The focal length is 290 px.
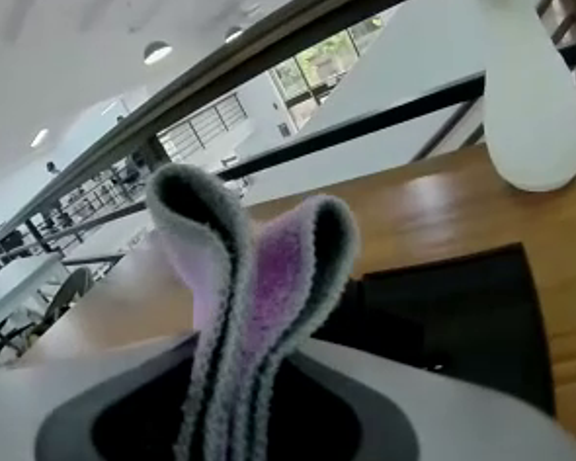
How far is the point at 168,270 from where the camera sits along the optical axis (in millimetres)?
519

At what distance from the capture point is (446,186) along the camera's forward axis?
0.394m

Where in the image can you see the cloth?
(260, 282)

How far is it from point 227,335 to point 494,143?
0.326 metres

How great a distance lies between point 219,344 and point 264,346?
13 millimetres

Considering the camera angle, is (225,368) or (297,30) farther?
(297,30)

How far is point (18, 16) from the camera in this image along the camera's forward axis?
275.7 centimetres

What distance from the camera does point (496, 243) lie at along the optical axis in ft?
0.906

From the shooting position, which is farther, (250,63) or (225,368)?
(250,63)

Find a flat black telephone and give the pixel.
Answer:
(461, 313)

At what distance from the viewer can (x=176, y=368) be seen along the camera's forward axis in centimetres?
7.7

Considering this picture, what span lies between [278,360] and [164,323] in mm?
355

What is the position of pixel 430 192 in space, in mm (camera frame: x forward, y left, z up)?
(403, -199, 49)

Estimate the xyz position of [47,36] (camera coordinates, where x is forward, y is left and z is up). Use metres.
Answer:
(3.579, 4.267, 3.482)

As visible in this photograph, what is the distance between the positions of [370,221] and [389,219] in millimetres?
27

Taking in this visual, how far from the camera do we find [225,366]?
79 mm

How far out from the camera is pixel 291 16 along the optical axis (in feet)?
1.412

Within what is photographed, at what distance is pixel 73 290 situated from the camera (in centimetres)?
104.3
